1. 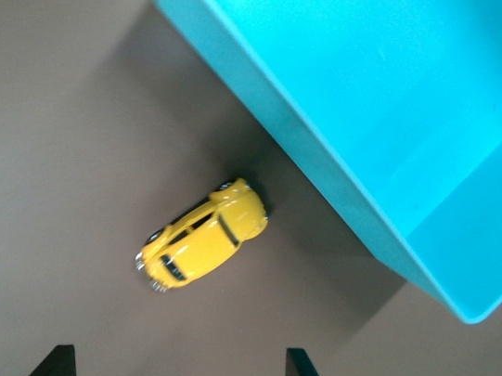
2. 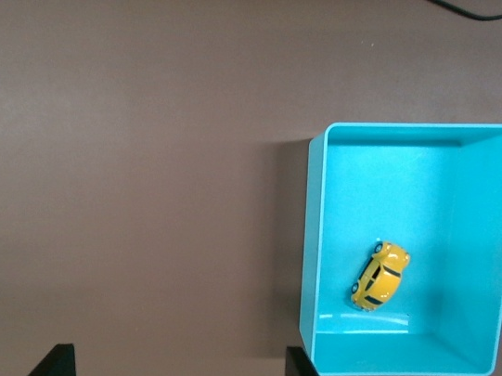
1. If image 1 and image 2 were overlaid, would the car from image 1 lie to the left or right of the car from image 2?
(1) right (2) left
2
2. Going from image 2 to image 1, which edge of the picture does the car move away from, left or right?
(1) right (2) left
1
